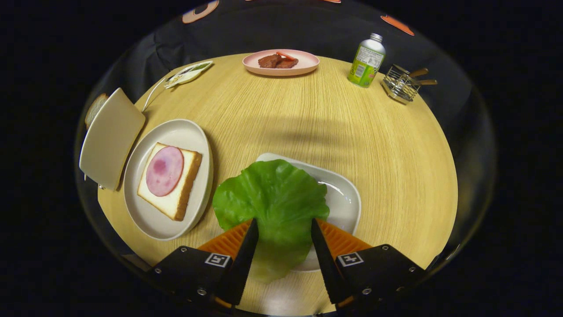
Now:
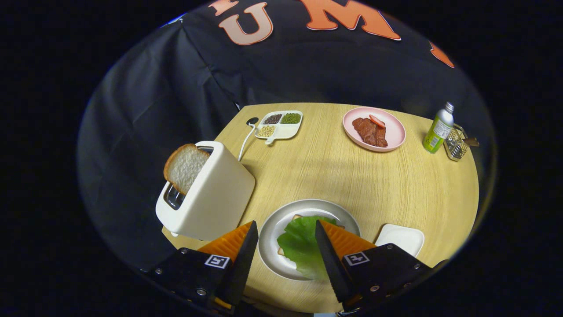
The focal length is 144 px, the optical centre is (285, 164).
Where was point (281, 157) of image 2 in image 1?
[176, 97]
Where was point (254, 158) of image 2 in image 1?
[155, 104]
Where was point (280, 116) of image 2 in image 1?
[193, 67]
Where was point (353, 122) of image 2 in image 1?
[259, 59]
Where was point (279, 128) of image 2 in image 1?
[186, 75]
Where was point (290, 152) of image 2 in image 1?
[185, 91]
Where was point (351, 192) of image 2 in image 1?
[226, 114]
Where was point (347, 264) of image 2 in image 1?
on the gripper
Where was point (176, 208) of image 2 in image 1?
out of view
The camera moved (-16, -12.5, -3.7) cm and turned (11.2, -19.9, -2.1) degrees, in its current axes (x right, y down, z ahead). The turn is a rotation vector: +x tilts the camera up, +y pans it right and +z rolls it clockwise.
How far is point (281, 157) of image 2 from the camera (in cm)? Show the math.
Match in image 1: (176, 97)
Lens distortion: too large to triangulate
Depth ≈ 40.7 cm
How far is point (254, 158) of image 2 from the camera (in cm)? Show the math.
Match in image 1: (155, 104)
Lens distortion: too large to triangulate
Depth ≈ 43.3 cm
